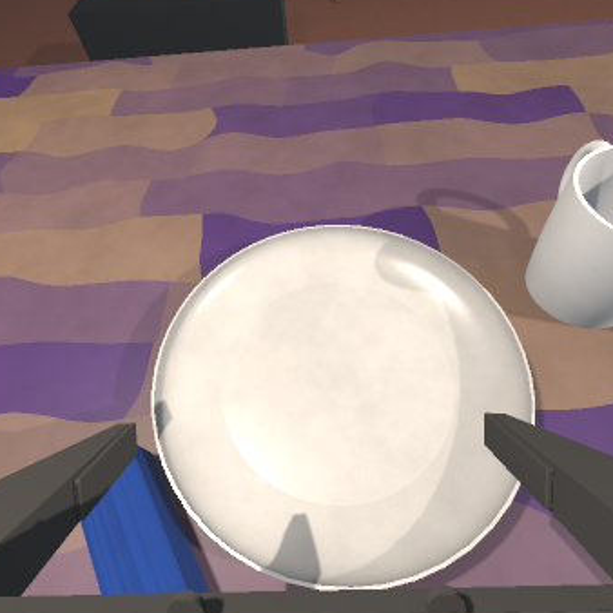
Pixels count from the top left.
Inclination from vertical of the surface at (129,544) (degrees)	56 deg
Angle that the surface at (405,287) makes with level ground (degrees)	20 deg
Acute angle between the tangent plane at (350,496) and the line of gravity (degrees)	89 deg
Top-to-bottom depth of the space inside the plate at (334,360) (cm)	2.5 centimetres
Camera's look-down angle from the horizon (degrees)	58 deg
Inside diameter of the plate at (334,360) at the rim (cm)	22.3 centimetres
